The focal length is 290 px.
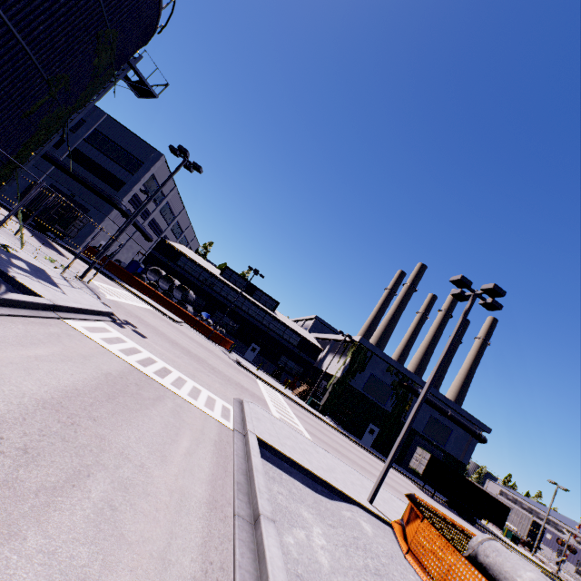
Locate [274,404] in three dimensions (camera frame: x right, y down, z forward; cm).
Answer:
(-114, 819, 2089)

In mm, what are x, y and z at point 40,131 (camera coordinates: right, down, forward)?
(-10109, -6440, 11742)

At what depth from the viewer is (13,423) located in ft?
13.2

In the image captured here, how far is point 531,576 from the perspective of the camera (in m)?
6.96

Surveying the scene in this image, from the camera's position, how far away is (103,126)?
1366 inches

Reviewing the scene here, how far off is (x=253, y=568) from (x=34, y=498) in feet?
10.1

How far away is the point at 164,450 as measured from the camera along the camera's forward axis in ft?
19.2

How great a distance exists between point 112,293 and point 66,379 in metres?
17.1

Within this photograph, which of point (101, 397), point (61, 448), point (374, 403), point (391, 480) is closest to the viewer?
point (61, 448)

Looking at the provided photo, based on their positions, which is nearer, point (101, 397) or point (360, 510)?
point (101, 397)

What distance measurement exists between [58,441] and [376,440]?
39042mm

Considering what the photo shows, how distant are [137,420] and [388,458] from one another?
9.55 m

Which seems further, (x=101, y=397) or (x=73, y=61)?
(x=73, y=61)

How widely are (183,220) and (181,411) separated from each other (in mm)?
52039

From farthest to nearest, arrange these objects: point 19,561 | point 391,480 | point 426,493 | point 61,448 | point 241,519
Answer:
point 426,493, point 391,480, point 241,519, point 61,448, point 19,561

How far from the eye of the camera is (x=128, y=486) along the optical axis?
4309 mm

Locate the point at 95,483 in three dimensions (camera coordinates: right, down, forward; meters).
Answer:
(-2.66, 2.64, 3.97)

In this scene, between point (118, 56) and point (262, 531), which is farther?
point (118, 56)

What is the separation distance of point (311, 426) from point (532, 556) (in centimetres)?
4195

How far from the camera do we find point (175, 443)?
21.0 feet

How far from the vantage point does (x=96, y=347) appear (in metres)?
8.85

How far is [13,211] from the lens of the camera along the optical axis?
380 inches

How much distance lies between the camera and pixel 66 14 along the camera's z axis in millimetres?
9258
